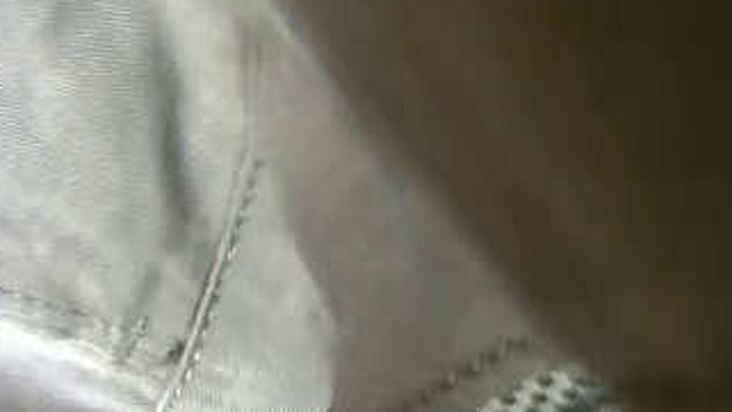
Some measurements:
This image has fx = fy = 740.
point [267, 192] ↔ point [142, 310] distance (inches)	1.2
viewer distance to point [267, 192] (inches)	4.8
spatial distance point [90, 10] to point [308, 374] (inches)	2.7
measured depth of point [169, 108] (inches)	4.7
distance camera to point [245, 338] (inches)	5.1
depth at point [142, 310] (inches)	5.1
